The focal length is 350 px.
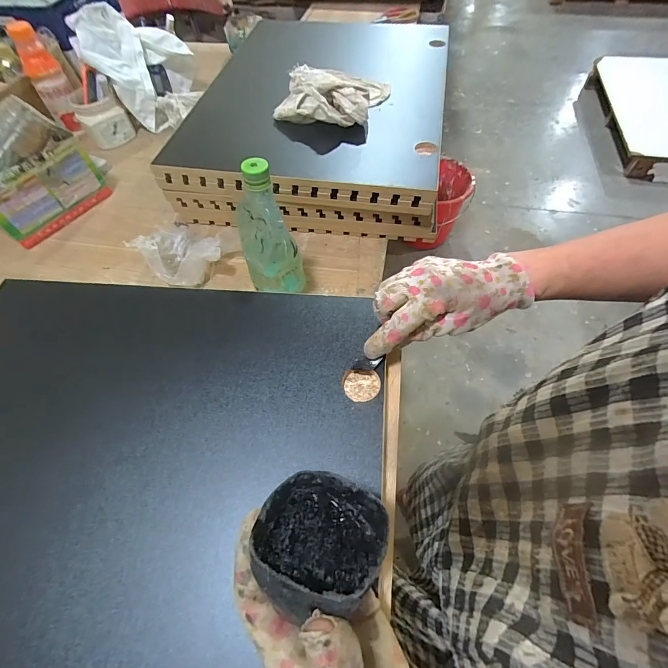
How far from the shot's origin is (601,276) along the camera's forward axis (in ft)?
0.969

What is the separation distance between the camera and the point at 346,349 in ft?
1.116

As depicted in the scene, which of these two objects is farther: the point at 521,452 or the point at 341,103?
the point at 341,103

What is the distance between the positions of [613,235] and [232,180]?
0.488m

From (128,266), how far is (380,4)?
1178mm

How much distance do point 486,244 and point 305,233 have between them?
130.8 cm

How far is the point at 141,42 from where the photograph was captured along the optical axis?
0.738 metres

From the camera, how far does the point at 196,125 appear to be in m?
0.612

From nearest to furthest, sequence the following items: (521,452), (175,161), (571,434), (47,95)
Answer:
(571,434) → (521,452) → (175,161) → (47,95)

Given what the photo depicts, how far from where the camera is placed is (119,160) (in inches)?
29.79

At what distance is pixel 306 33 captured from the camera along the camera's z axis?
769 mm

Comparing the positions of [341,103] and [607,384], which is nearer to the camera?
[607,384]

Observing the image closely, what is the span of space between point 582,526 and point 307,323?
26.4 cm

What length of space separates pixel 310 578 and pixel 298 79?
68.2 centimetres

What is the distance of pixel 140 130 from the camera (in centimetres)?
78.3

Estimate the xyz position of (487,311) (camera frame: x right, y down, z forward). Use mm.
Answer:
(132, -19, 302)

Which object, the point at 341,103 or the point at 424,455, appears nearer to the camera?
the point at 341,103

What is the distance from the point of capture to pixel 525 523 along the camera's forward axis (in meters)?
0.226

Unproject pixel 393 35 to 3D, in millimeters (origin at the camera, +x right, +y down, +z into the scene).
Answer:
(124, -619, 730)

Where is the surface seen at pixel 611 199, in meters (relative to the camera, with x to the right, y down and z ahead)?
(1.360, -0.658, 1.724)

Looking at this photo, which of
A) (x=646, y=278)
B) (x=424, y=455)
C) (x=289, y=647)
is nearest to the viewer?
(x=289, y=647)

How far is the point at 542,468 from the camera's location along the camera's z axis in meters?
0.225

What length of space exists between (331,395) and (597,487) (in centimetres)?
19.5
